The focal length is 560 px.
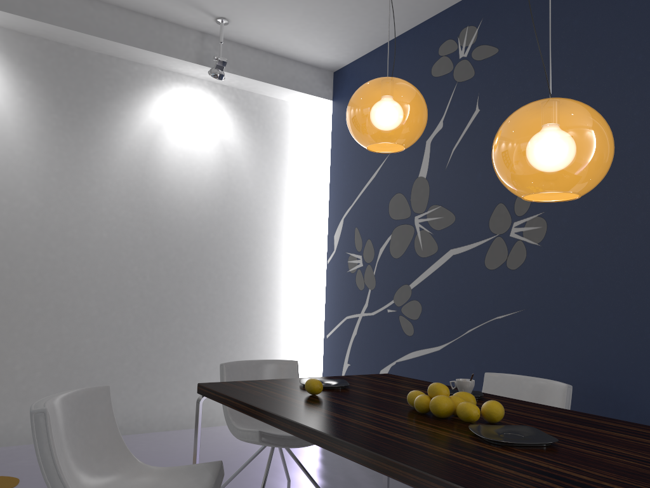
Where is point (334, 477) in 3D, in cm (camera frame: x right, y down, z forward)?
(6, 157, 379)

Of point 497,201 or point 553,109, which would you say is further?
point 497,201

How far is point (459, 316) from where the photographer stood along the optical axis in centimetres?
405

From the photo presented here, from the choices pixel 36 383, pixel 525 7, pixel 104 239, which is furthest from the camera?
pixel 104 239

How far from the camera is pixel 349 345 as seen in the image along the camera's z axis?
5128 mm

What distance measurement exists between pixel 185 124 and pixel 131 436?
2752 millimetres

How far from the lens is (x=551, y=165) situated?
1.63 metres

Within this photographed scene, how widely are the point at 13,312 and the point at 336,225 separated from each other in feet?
9.32

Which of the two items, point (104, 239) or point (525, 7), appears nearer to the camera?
point (525, 7)

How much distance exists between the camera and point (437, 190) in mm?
4352

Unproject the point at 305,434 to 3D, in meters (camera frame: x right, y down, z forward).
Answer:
(-0.06, 0.60, 1.78)

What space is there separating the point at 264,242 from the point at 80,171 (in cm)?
178

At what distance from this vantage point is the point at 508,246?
3.74m

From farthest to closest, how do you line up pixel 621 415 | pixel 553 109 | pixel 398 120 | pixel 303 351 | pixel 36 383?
pixel 303 351 → pixel 36 383 → pixel 621 415 → pixel 398 120 → pixel 553 109

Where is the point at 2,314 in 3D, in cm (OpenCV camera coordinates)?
(-244, 54, 427)

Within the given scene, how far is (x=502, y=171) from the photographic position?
175 centimetres

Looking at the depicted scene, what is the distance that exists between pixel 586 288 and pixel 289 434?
1.88 meters

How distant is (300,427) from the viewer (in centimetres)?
181

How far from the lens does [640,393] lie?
116 inches

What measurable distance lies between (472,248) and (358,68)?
7.63 ft

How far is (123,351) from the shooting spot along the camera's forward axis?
187 inches

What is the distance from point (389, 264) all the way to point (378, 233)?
1.04ft

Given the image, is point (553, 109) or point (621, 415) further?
point (621, 415)
